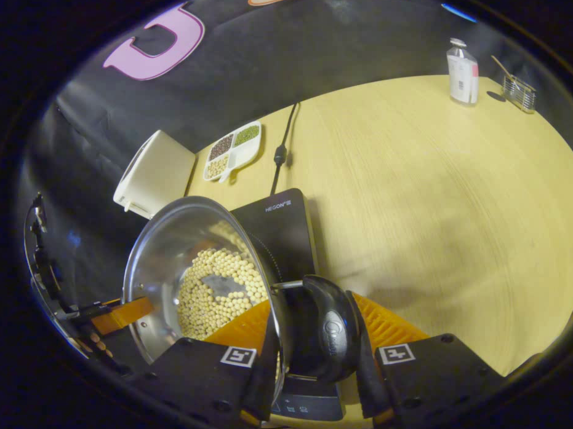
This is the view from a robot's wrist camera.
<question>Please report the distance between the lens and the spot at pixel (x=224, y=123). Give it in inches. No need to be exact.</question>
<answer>19</answer>
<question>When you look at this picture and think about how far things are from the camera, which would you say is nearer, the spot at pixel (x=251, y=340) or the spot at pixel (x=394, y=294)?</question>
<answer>spot at pixel (x=251, y=340)</answer>
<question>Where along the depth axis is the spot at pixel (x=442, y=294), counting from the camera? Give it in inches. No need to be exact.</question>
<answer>5</answer>
